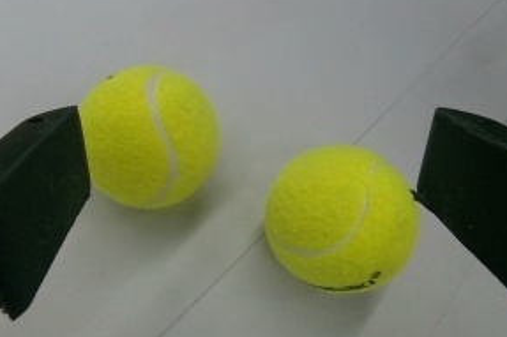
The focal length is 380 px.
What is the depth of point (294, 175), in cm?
16.3
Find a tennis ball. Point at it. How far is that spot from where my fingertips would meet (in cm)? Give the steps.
Where the fingertips would meet: at (246, 142), depth ≈ 10.8 cm
Tennis ball: at (151, 127), depth ≈ 15.2 cm
Forward = object depth - fingertip depth = 15.2 - 10.8 = 4.4 cm
Right of the fingertips ≈ -3.6 cm
Down from the fingertips ≈ -0.8 cm
Total distance = √(forward² + right² + down²) = √(4.4² + (-3.6)² + (-0.8)²) = 5.7 cm
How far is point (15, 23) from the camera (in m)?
0.245
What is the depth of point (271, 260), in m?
0.194
